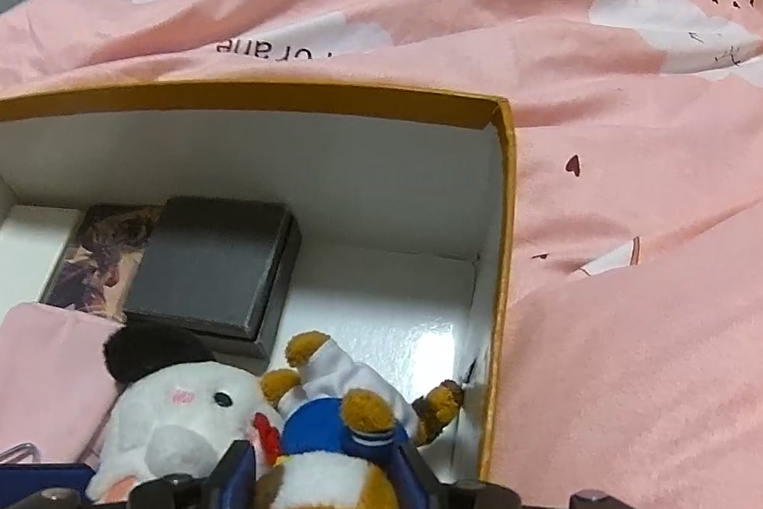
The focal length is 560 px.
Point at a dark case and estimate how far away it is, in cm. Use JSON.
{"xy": [217, 264], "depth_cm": 26.6}
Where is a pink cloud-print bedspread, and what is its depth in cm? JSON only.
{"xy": [716, 331], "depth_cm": 17.4}
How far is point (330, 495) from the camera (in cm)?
12.1
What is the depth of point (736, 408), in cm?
15.6
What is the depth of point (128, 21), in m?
0.45
